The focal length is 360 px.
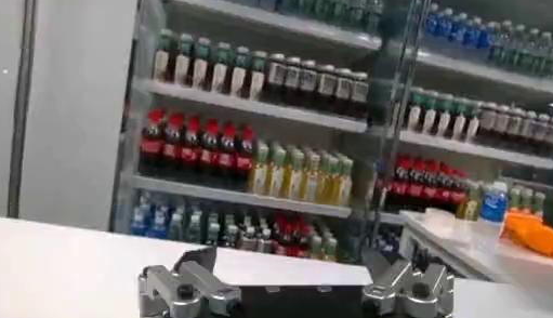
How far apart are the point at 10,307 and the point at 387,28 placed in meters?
1.47

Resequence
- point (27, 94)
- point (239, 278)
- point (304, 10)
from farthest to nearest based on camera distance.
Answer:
point (27, 94) → point (304, 10) → point (239, 278)

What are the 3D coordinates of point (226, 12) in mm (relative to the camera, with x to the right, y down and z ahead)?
(-193, -565, 1385)

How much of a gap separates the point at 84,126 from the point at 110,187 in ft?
1.15

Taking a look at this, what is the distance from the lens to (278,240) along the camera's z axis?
4.816 ft

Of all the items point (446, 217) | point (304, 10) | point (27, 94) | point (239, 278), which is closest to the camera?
point (239, 278)

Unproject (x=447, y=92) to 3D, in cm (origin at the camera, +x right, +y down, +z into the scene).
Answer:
(83.3, -32.3, 175.5)

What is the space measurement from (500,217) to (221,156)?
0.96m

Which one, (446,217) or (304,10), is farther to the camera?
(304,10)

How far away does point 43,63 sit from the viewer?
1.78 meters

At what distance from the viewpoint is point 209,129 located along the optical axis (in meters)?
1.40

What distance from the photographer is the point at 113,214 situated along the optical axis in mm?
1252

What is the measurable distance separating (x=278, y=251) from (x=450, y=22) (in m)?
1.23

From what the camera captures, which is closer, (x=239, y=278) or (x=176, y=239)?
(x=239, y=278)

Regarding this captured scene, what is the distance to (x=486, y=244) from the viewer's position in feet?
3.49

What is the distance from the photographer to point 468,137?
5.298 feet

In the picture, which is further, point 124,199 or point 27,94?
point 27,94

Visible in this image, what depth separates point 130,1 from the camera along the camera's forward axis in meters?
1.79

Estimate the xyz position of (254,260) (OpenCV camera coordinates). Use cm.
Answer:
(-4.2, 19.4, 68.0)

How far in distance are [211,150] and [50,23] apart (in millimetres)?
1152

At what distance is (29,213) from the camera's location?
1.86 meters

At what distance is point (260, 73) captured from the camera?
140.3 cm

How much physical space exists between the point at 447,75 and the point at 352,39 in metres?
0.53
